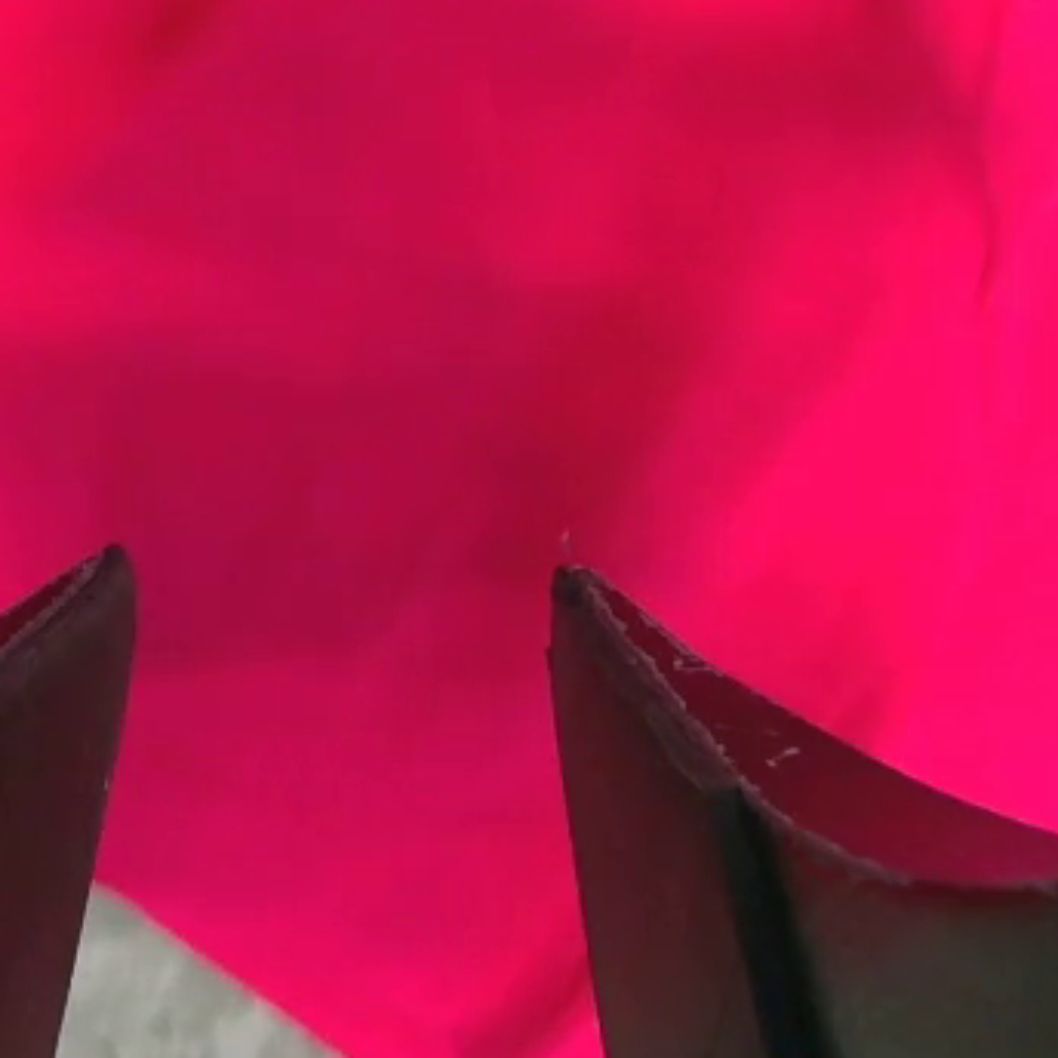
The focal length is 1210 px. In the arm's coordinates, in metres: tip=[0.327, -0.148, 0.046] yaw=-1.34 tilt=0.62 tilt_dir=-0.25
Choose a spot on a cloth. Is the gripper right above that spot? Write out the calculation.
Cloth: pixel (373, 158)
Where the gripper would land: (276, 488)
Gap right in the picture: about 0.014 m
Gap up in the picture: about 0.048 m
Picture right, in the arm's axes = (cos(yaw), sin(yaw)) = (cos(-1.34), sin(-1.34)) = (0.229, -0.973)
Picture up, in the arm's axes = (-sin(yaw), cos(yaw)) = (0.973, 0.229)
Move = gap right * picture right + gap up * picture up = 0.014 * (0.229, -0.973) + 0.048 * (0.973, 0.229) = (0.050, -0.003) m
Goal = tip + move = (0.327, -0.148) + (0.050, -0.003) = (0.377, -0.151) m
Distance to move = sqrt(0.050^2 + (-0.003)^2) = 0.050 m
Lined up (within 0.02 m)? 0.050 >= 0.02, so no
